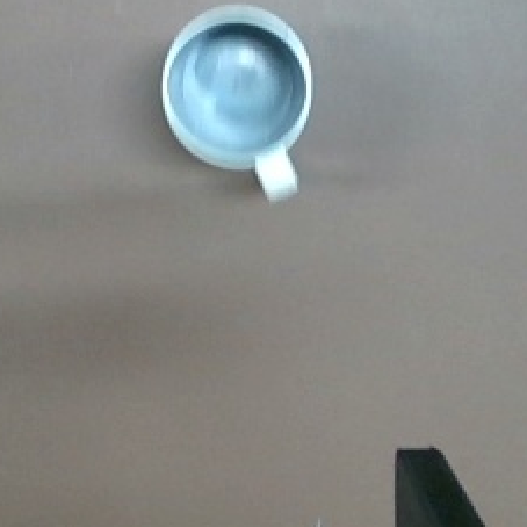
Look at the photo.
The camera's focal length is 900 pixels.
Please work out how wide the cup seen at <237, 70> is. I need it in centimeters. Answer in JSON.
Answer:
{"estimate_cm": 8.9}
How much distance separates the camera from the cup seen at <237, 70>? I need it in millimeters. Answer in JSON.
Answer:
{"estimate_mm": 572}
